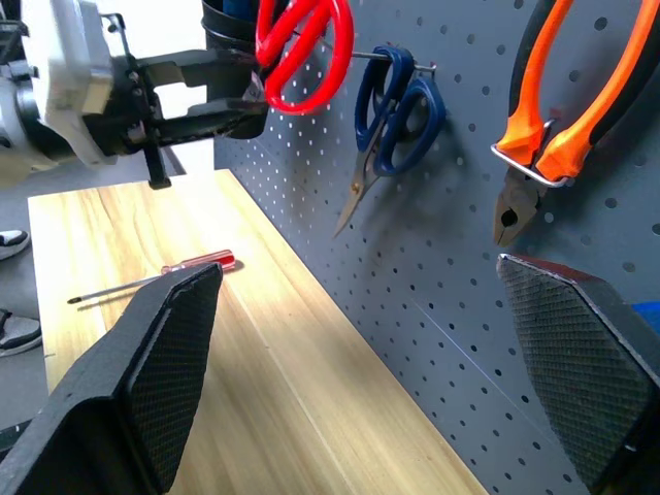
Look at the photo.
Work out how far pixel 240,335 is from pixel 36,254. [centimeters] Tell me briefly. roughly 28.1 cm
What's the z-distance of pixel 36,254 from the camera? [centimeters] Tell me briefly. I'd estimate 48.1 cm.
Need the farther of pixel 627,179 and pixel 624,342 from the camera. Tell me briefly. Pixel 627,179 is the farther one.
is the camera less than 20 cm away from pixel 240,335 No.
